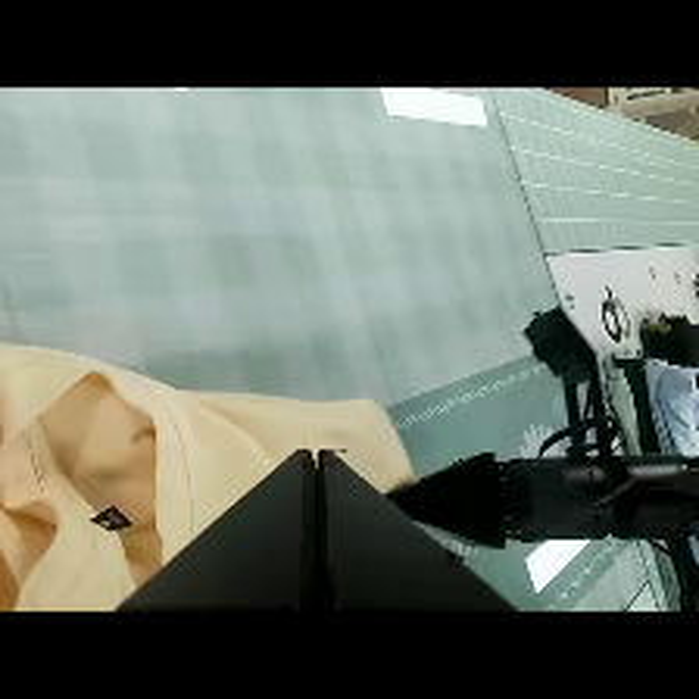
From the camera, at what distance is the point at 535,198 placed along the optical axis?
0.985 metres

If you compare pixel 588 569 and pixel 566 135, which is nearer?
pixel 588 569

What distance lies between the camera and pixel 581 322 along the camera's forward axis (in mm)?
984

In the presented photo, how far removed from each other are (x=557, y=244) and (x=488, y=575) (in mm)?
504

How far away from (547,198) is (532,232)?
103 millimetres

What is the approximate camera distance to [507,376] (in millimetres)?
789

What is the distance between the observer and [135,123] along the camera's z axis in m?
0.500

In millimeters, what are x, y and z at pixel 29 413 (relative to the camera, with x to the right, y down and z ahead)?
(-143, 25, 362)

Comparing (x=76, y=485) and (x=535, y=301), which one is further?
(x=535, y=301)

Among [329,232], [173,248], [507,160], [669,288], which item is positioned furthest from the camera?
[669,288]

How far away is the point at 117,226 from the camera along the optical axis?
46.6 cm

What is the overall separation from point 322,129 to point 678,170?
1243 millimetres

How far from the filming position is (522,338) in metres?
0.841

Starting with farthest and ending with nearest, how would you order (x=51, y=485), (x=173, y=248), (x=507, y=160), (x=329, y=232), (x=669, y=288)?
1. (x=669, y=288)
2. (x=507, y=160)
3. (x=329, y=232)
4. (x=173, y=248)
5. (x=51, y=485)

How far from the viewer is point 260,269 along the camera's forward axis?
553 millimetres

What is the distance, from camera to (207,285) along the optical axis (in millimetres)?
510

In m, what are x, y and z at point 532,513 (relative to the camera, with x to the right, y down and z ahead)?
(0.132, 0.097, 0.478)

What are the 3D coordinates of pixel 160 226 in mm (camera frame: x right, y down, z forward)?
(-108, -89, 492)

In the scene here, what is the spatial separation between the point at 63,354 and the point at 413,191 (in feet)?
1.487

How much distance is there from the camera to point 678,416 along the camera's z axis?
0.965 m

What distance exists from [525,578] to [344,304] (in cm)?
31.9

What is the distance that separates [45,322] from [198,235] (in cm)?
14.0

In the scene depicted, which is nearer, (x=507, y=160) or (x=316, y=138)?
(x=316, y=138)
